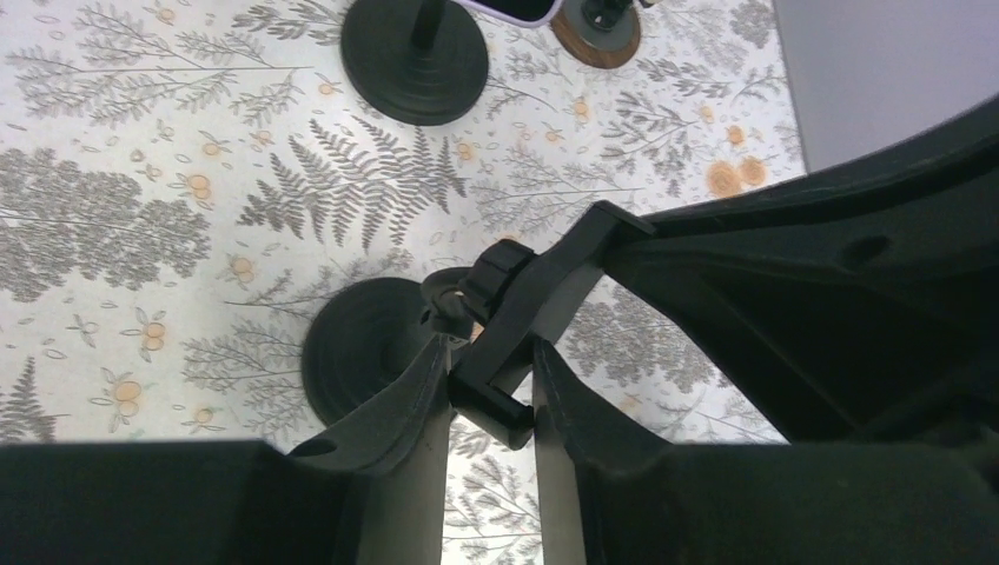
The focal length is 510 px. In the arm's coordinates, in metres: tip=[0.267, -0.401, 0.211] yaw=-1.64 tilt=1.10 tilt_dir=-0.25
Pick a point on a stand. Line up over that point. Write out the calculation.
Stand: at (414, 53)
Spot straight below the gripper: (494, 351)
Error right in the image ≈ 0.003 m
Error up in the image ≈ 0.229 m
Image right, in the arm's axes = (cos(yaw), sin(yaw)) = (cos(-1.64), sin(-1.64)) = (-0.069, -0.998)
Image up, in the arm's axes = (-sin(yaw), cos(yaw)) = (0.998, -0.069)
Move = error right × image right + error up × image up = 0.003 × (-0.069, -0.998) + 0.229 × (0.998, -0.069) = (0.228, -0.019) m
New position = tip + move = (0.267, -0.401) + (0.228, -0.019) = (0.495, -0.420) m
Distance to move = √(0.228² + (-0.019)²) = 0.229 m
Lined up to begin with (within 0.02 m)? 0.229 ≥ 0.02, so no
